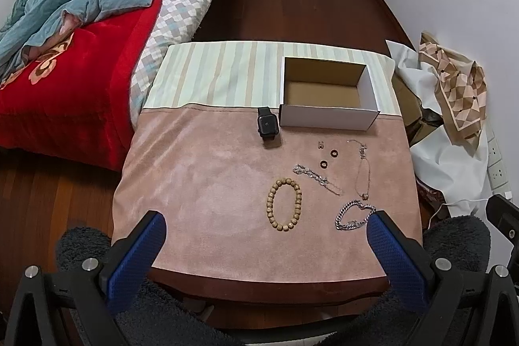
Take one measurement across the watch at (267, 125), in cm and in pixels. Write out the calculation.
True span: about 6.2 cm
Opposite edges: (267, 106), (268, 140)
Span in the image = sqrt((268 - 267)^2 + (140 - 106)^2) = 34 px
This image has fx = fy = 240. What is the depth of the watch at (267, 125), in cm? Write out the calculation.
Distance = focal length * true span / span in the image = 240 * 6.2 / 34 = 43.8 cm
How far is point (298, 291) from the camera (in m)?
0.324
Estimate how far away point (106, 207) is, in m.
0.807
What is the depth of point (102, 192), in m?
0.838
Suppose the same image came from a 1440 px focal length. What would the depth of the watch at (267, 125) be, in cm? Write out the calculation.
Distance = focal length * true span / span in the image = 1440 * 6.2 / 34 = 262.6 cm
